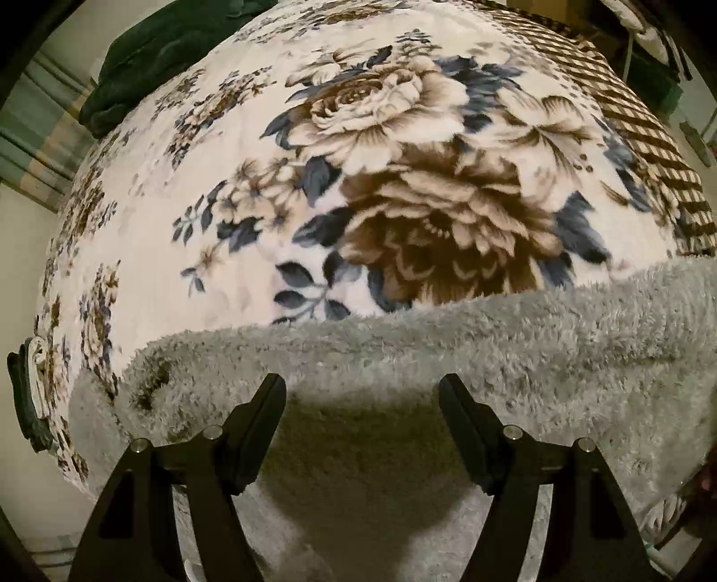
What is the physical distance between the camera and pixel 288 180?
0.21 metres

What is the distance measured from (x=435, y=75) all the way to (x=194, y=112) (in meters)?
0.38

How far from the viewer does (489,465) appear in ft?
0.21

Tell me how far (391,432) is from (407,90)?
11.07 inches

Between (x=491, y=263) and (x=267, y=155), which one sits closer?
(x=491, y=263)

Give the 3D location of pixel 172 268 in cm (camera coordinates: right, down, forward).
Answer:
(-18.3, -3.5, 22.4)

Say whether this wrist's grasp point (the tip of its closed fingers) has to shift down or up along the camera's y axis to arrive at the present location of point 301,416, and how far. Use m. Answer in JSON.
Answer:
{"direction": "down", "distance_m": 0.032}

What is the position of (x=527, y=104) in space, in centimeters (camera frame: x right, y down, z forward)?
(15.0, -17.8, 16.0)

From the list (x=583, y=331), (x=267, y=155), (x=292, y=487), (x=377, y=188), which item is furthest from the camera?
(x=267, y=155)

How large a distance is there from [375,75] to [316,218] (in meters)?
0.19

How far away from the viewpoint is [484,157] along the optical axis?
16.5 centimetres

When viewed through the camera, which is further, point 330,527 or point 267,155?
point 267,155

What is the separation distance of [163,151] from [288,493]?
479mm

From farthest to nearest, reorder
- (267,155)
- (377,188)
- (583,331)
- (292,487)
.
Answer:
1. (267,155)
2. (377,188)
3. (292,487)
4. (583,331)

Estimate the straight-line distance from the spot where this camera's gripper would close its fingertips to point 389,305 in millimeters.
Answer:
50

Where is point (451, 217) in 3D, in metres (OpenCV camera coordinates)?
(0.060, -0.056, 0.164)

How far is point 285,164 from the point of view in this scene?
21.3 cm

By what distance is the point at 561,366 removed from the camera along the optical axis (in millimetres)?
119

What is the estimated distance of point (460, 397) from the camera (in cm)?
9.5

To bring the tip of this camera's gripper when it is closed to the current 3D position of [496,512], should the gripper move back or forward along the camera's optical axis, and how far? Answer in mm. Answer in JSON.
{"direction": "back", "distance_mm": 87}

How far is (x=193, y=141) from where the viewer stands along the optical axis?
0.28 metres

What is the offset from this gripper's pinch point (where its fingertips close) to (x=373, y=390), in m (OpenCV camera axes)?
(0.009, 0.013, 0.015)

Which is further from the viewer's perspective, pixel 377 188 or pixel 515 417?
pixel 377 188

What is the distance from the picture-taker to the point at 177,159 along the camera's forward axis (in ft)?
0.92

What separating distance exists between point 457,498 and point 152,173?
51.6cm

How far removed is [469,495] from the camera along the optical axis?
12.0 centimetres

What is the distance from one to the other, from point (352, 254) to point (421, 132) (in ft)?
0.38
